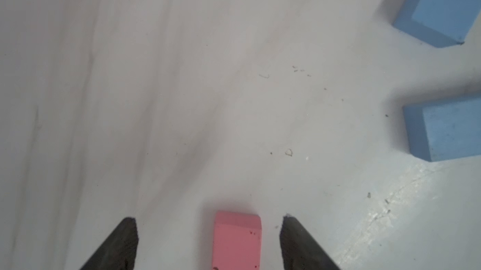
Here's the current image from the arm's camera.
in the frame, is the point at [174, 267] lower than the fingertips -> Yes.
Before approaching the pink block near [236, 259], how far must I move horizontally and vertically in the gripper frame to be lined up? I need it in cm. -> right: 1.6, down: 5.3
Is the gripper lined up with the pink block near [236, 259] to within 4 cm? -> No.
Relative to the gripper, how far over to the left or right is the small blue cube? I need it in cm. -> right: 12.0
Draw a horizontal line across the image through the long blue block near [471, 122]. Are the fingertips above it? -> No.
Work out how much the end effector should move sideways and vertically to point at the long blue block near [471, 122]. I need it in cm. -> right: 13.4, up: 2.5
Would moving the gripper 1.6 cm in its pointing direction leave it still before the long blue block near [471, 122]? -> Yes.
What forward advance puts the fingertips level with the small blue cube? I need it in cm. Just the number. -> 6.4
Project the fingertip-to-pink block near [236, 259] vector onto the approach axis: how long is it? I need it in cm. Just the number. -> 2.1
